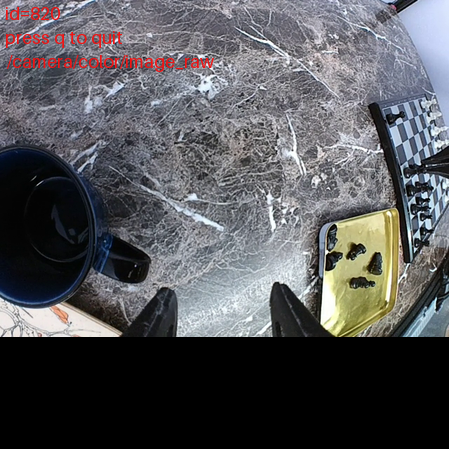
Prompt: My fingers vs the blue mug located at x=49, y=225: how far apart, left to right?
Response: 0.144m to the left

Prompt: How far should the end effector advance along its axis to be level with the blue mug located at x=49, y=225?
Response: 0.068m

